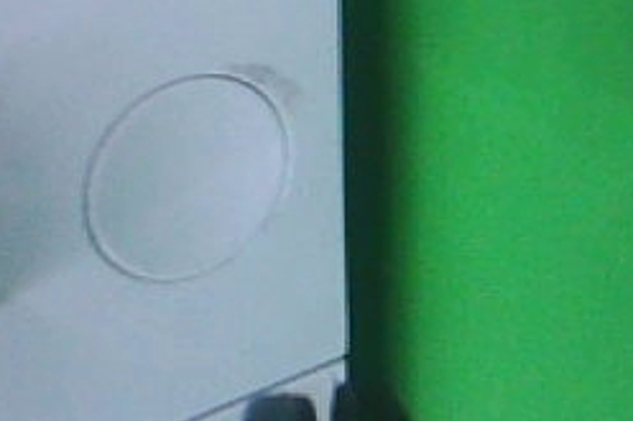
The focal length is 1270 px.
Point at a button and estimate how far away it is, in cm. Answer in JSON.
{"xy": [187, 177], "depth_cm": 19.0}
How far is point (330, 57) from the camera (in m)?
0.195
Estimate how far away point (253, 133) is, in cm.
19.3
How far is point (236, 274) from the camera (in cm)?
20.2
